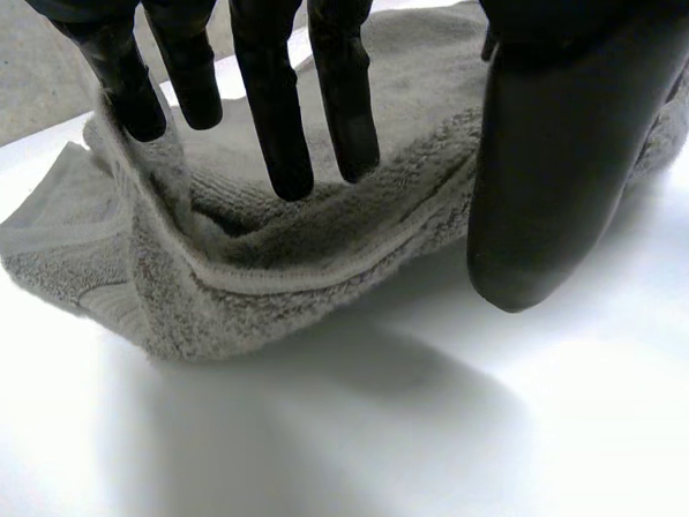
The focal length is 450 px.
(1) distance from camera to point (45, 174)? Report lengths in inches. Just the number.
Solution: 17.0
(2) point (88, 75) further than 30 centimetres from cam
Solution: yes
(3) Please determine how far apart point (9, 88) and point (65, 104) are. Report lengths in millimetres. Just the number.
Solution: 63
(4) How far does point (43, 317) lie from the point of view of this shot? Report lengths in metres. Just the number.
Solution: 0.286
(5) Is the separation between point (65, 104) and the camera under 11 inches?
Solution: no
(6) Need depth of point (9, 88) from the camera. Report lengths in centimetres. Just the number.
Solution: 57.1
